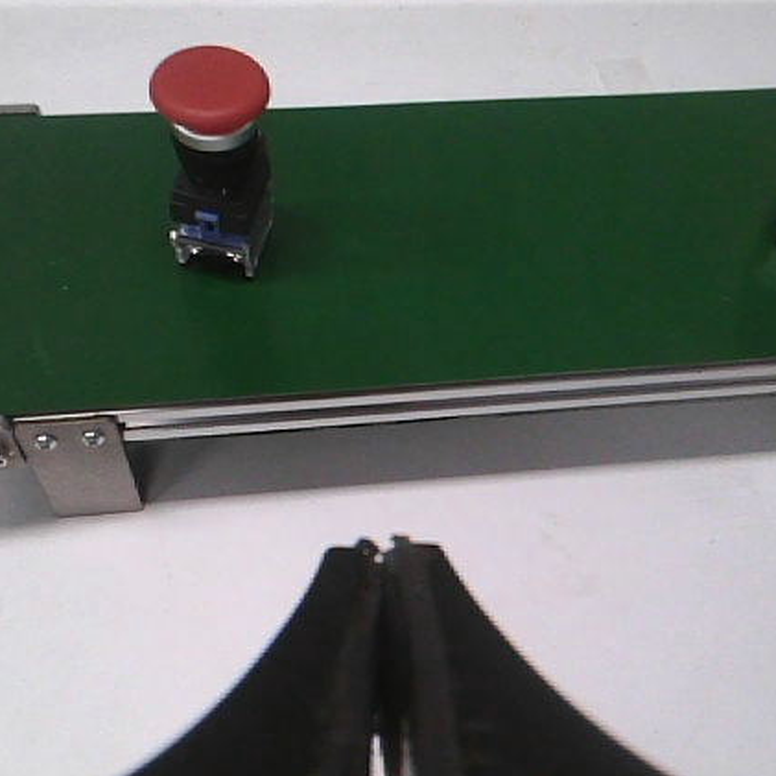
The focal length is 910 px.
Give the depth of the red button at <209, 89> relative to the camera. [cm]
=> approximately 29.2 centimetres
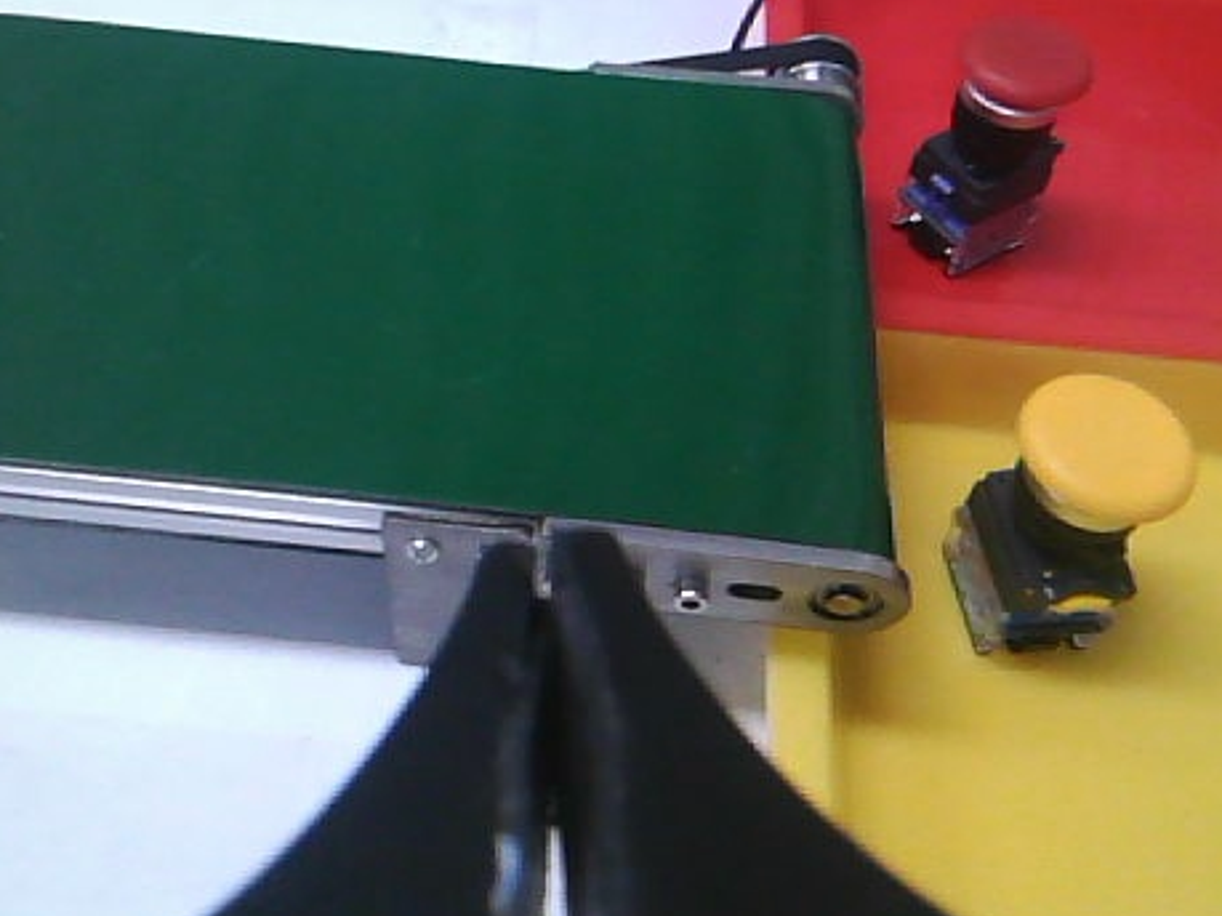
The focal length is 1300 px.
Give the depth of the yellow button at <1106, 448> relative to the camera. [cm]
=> approximately 28.7 centimetres
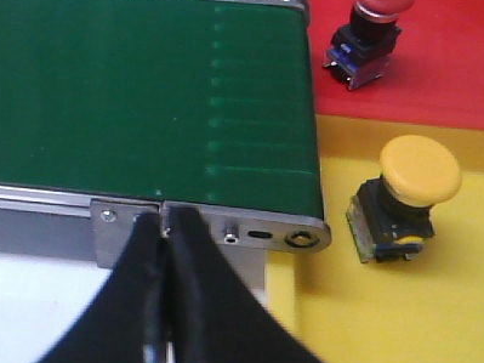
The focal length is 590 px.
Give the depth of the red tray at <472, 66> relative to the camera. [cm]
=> approximately 43.6 centimetres
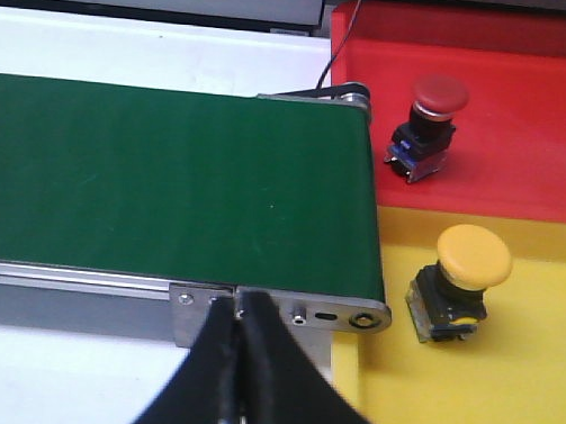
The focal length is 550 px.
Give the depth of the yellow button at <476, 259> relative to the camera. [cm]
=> approximately 28.6 centimetres
